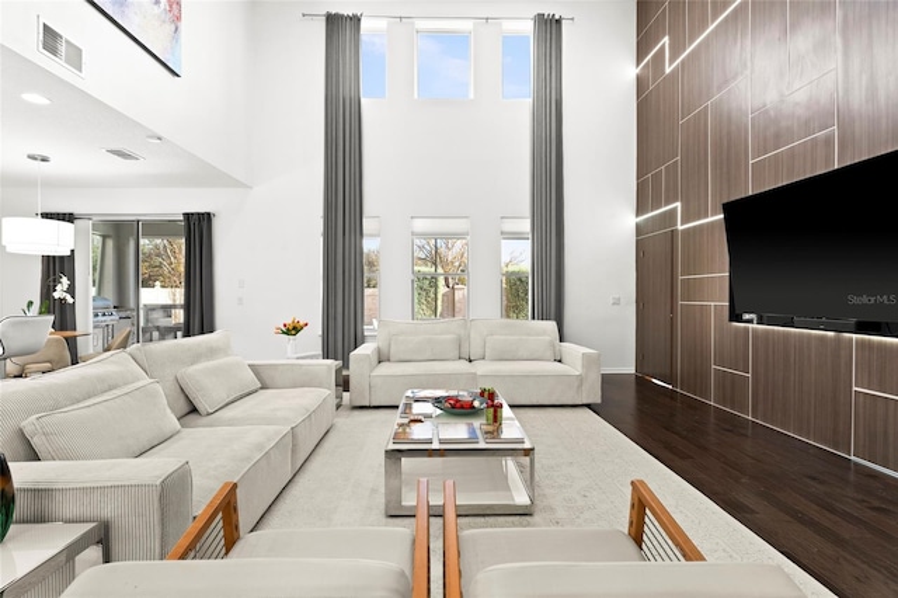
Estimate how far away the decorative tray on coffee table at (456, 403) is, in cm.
331.1
